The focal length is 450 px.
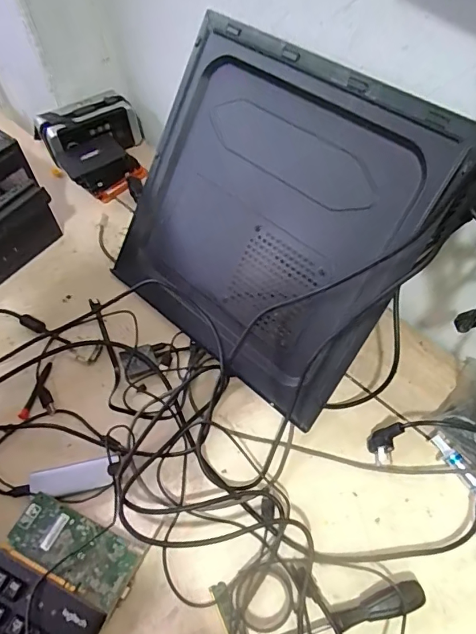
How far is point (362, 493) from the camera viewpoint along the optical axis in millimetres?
534

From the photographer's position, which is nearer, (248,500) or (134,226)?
(248,500)

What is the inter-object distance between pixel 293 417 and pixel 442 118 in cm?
35.2

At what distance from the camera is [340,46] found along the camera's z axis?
1.534ft

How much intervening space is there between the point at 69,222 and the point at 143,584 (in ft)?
1.775

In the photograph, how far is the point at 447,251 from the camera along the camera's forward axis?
0.535 meters

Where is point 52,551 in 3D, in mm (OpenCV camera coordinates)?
(-201, 255, 486)

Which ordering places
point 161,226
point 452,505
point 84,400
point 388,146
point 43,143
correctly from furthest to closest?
point 43,143, point 161,226, point 84,400, point 452,505, point 388,146

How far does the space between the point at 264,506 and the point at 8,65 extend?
812mm

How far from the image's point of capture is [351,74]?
464mm

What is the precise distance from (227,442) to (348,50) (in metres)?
0.452

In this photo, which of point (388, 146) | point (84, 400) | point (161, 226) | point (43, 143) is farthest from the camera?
point (43, 143)

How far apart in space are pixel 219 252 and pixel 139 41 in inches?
22.12

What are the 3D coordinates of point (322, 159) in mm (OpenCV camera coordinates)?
(95, -173, 511)

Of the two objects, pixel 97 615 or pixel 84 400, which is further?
pixel 84 400

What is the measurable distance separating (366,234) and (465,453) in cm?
30.6

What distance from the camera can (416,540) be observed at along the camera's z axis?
1.651ft

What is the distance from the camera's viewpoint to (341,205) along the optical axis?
503 millimetres

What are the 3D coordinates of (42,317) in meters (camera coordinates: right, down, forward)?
(-0.280, 0.002, 0.669)

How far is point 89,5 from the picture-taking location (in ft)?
2.578

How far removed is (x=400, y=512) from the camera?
20.57 inches

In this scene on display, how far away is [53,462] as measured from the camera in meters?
0.546

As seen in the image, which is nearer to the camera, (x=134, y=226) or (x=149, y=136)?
(x=134, y=226)
